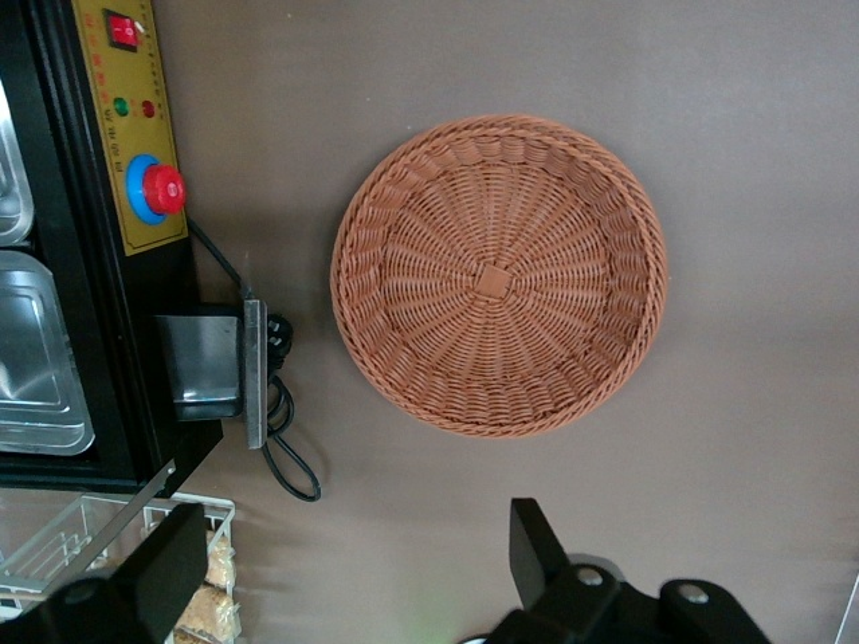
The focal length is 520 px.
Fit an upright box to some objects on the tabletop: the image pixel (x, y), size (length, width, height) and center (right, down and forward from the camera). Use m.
round wicker basket: [505, 275]; [0.284, 0.283, 0.054]; [0.061, -0.035, 0.484] m

